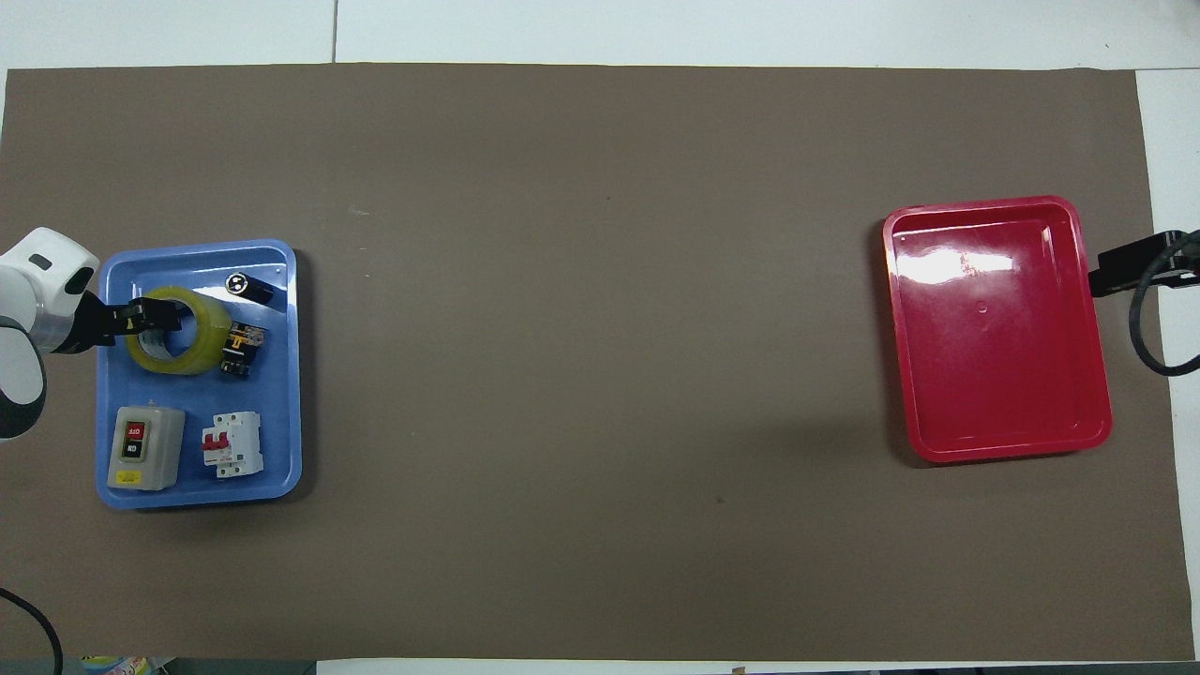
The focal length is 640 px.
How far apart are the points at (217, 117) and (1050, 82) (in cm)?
115.3
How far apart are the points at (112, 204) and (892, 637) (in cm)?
118.4
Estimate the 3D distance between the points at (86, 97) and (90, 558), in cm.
63.2
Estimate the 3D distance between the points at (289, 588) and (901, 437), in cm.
81.1
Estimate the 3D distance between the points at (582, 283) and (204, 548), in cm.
59.1
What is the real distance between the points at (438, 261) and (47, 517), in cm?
60.1
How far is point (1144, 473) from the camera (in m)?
0.839
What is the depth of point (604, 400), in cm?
84.7
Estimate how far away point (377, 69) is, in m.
0.894
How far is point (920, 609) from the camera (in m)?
0.815
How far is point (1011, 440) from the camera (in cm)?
83.0
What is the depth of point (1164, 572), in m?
0.818
